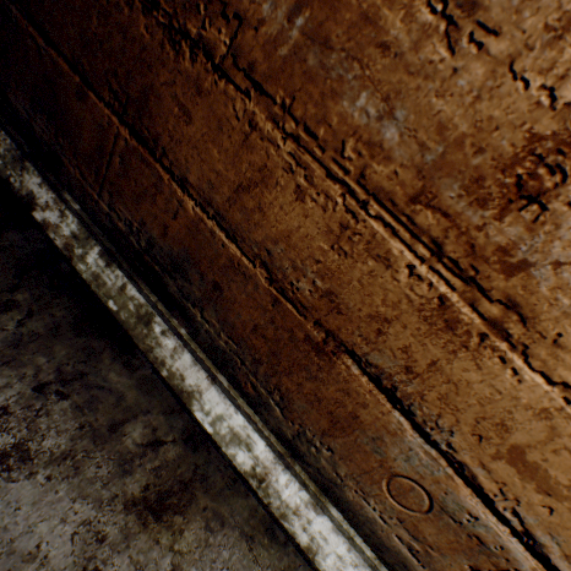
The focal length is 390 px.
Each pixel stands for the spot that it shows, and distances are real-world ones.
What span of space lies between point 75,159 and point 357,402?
47.4 inches

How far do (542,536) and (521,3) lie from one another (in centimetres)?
102

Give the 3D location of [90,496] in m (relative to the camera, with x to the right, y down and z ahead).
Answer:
(-0.54, 0.58, 1.06)

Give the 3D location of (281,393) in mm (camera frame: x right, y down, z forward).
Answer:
(-19, 321, 1189)

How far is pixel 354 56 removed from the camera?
719 mm

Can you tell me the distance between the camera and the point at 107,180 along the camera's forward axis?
124 cm

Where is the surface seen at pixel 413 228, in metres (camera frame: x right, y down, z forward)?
(0.25, -0.11, 0.79)

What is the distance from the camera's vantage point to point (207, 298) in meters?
1.20

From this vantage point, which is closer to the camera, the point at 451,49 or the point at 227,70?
the point at 451,49

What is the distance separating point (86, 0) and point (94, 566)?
1.49 meters

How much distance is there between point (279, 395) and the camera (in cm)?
120

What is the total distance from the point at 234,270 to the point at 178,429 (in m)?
0.60

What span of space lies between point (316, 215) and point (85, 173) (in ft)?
2.94

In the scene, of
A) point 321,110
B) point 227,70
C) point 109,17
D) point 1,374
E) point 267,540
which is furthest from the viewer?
point 267,540

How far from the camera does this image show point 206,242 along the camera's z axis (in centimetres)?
111

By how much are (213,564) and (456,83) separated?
1.32 metres

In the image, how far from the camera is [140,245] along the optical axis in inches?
50.4

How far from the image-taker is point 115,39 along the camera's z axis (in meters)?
0.99

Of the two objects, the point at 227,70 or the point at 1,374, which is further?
the point at 1,374

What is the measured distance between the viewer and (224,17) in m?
0.81

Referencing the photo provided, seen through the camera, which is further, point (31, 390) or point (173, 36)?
point (31, 390)

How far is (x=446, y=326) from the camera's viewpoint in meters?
0.84

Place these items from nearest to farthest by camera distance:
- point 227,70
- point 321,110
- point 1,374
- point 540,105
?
1. point 540,105
2. point 321,110
3. point 227,70
4. point 1,374
